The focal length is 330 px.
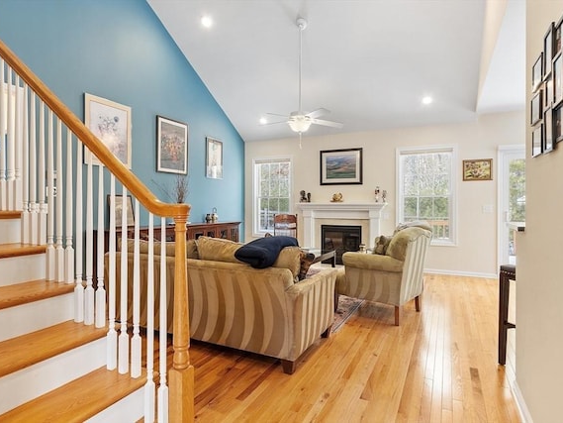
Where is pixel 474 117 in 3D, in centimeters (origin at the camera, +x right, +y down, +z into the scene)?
(325, -159, 574)

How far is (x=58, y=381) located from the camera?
4.83ft

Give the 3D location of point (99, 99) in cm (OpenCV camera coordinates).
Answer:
(-237, -146, 429)

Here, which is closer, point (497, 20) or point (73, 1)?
point (497, 20)

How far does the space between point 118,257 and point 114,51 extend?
3.04m

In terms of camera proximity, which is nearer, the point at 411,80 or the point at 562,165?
the point at 562,165

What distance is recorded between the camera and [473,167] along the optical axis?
5.78 m

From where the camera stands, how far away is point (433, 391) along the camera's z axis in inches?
89.2

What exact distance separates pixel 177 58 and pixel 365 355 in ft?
17.3

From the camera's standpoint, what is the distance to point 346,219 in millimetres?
6720

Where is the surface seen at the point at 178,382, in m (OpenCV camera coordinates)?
(-0.46, 0.76, 1.48)

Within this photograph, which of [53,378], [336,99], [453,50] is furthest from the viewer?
[336,99]

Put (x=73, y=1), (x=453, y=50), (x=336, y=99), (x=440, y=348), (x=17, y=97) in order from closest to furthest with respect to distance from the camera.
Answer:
(x=17, y=97), (x=440, y=348), (x=73, y=1), (x=453, y=50), (x=336, y=99)

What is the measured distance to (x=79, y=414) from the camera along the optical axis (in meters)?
1.29

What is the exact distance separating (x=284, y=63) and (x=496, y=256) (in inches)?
185

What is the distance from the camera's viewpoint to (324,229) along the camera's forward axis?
6989 millimetres

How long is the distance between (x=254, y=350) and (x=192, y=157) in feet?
14.1

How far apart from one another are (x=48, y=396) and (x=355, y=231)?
580 cm

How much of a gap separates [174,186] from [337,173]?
10.6 feet

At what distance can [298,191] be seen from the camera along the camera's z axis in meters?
7.29

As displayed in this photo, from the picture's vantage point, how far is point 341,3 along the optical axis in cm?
432

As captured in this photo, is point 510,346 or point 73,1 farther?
point 73,1

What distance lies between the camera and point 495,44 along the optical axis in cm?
348
